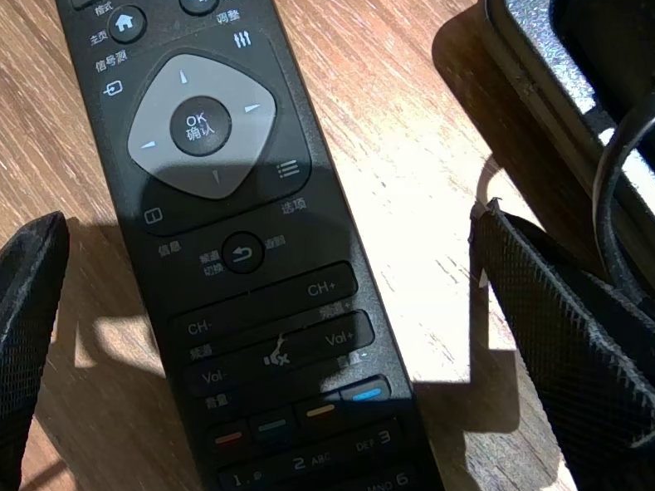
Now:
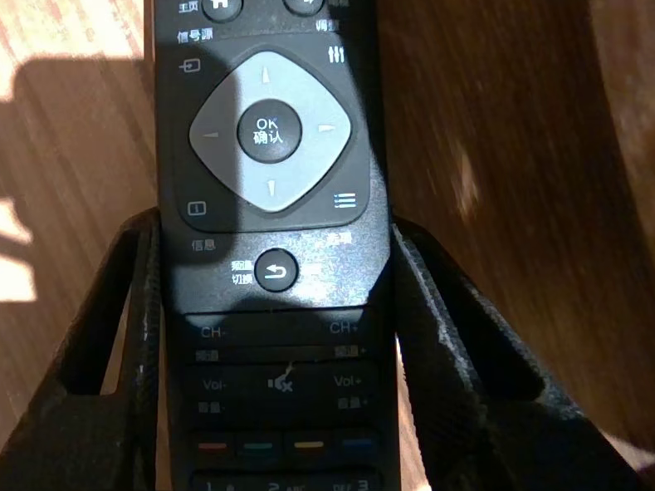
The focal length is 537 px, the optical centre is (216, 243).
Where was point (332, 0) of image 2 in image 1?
moved
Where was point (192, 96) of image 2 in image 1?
moved
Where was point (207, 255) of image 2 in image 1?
moved
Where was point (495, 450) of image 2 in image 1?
on the gripper
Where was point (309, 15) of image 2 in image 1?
moved
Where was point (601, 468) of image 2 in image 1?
on the gripper
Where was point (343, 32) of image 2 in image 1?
moved
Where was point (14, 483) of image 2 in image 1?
on the gripper
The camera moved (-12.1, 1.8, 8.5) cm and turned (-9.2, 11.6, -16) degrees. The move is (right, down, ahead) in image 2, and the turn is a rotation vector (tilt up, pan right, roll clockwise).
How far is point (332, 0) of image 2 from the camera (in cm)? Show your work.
In image 1: it moved, so can't triangulate
Depth ~ 8.6 cm
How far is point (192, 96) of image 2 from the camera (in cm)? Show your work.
In image 1: it moved, so can't triangulate
Depth ~ 8.8 cm
